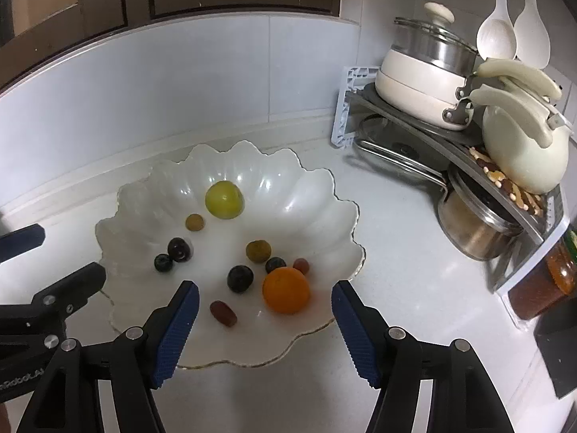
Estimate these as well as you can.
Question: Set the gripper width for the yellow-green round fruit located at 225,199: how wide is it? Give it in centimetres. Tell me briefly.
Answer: About 4.8 cm.

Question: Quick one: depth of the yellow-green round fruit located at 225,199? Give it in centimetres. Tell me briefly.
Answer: About 28.5 cm from the camera.

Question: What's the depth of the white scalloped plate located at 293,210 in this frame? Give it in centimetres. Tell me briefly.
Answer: Roughly 30.9 cm.

